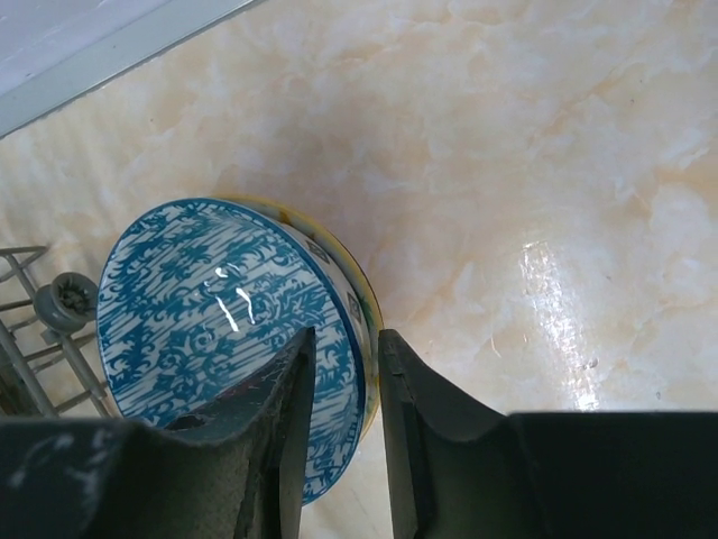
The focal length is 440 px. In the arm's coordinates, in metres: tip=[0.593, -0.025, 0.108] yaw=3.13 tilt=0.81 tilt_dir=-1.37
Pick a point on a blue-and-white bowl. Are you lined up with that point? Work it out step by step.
Blue-and-white bowl: at (208, 285)
Spot straight below the gripper: (383, 298)
Error right in the picture ≈ -0.072 m
Error up in the picture ≈ 0.010 m
Picture right, in the arm's axes = (cos(yaw), sin(yaw)) = (cos(3.13), sin(3.13)) = (-1.000, 0.012)
Picture up, in the arm's axes = (-sin(yaw), cos(yaw)) = (-0.012, -1.000)
Move = error right × picture right + error up × picture up = -0.072 × (-1.000, 0.012) + 0.010 × (-0.012, -1.000) = (0.072, -0.011) m
Target = tip + move = (0.593, -0.025) + (0.072, -0.011) = (0.665, -0.036) m
Distance to move = √(0.072² + (-0.011)²) = 0.073 m
Lined up (within 0.02 m)? 0.073 ≥ 0.02, so no
